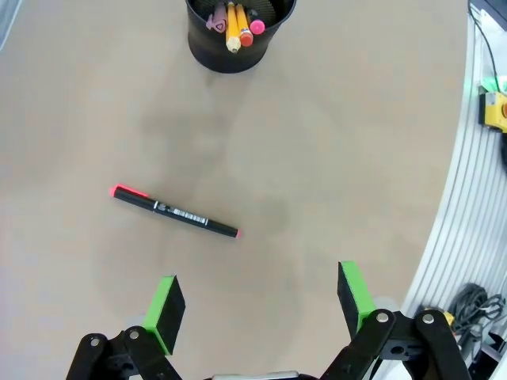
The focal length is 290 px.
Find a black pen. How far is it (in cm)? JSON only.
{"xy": [120, 191], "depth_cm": 26.0}
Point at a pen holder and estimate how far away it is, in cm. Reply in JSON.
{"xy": [207, 43], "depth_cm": 20.5}
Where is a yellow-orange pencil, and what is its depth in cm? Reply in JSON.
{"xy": [233, 43], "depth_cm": 13.9}
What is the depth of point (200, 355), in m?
0.307
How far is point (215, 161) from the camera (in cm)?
27.9
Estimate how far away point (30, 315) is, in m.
0.265
